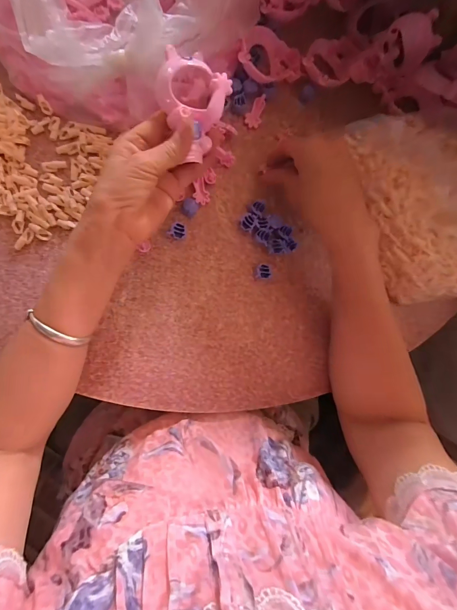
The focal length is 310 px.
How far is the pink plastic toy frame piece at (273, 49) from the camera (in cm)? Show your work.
Edges: (238, 55), (300, 55)
True size ≈ 7.5 cm
Size in the image = 300 - 238 = 62 px
Depth = focal length * true size / size in the image = 310 * 7.5 / 62 = 37.5 cm
